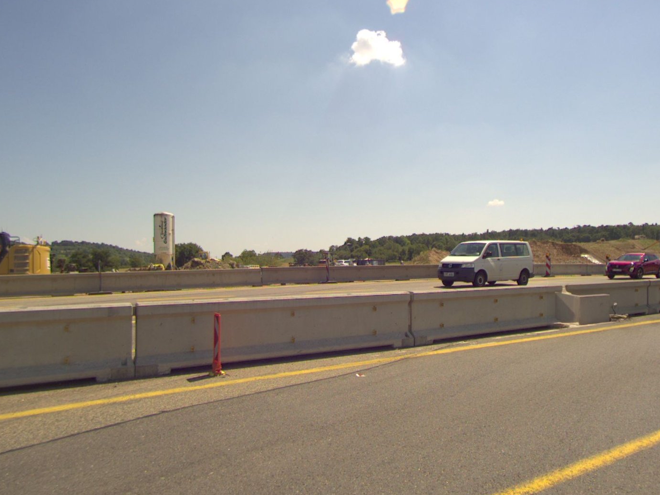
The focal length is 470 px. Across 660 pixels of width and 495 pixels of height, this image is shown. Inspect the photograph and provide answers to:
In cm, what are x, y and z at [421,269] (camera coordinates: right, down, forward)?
(501, 116, 2589)

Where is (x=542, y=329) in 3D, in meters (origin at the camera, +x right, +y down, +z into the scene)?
(3.76, 1.39, 8.43)

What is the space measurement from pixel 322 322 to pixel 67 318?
10.3 ft

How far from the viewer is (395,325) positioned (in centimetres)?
723

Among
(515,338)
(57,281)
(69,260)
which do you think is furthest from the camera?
(69,260)

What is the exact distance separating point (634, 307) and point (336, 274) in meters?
13.6

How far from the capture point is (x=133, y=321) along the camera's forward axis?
17.6 feet

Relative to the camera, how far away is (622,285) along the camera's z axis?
36.9 ft

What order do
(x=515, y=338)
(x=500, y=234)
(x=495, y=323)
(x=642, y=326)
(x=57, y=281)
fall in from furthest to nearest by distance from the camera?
(x=500, y=234)
(x=57, y=281)
(x=642, y=326)
(x=495, y=323)
(x=515, y=338)

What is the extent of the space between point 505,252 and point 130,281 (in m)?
15.8

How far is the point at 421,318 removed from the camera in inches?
296

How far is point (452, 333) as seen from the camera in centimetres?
790

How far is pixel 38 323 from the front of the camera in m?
4.80

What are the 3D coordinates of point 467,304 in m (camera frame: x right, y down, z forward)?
(2.35, 0.95, 8.12)

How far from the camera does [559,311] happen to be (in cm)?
957

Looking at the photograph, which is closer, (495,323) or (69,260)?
(495,323)

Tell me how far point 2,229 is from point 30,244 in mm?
1200

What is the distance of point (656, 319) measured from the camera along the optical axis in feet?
32.3

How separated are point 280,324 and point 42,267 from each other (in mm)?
19056

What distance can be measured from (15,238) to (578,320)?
21.2 metres

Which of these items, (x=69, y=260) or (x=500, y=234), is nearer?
(x=500, y=234)

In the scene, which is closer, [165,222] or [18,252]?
[18,252]

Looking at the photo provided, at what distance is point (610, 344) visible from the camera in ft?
23.7
